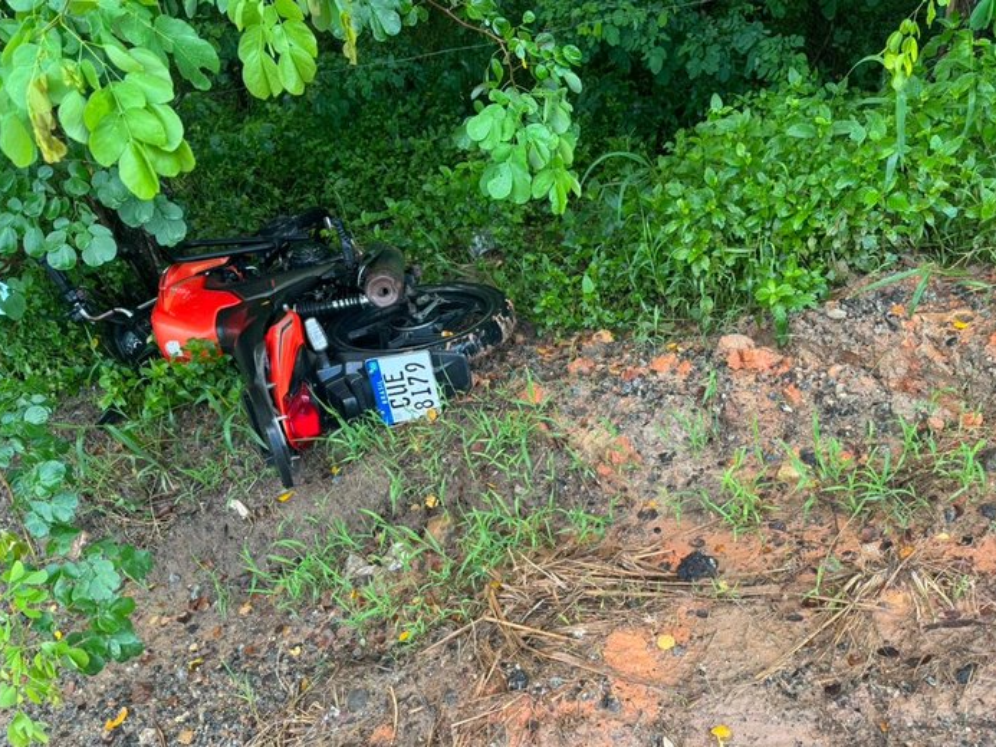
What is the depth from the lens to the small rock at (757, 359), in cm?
297.1
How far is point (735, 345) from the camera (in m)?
3.03
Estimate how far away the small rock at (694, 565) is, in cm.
251.4
